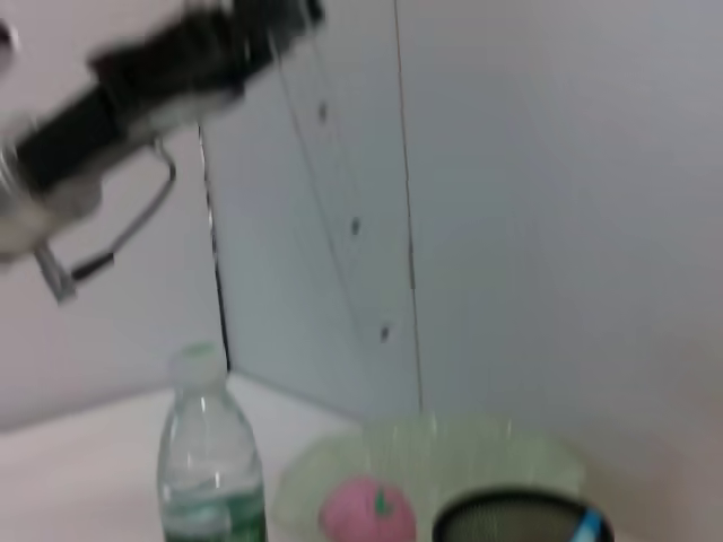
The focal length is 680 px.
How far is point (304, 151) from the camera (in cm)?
73.5
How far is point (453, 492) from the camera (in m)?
0.560
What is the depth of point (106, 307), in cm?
87.2
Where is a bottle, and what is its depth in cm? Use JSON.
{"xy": [209, 465], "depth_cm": 38.2}
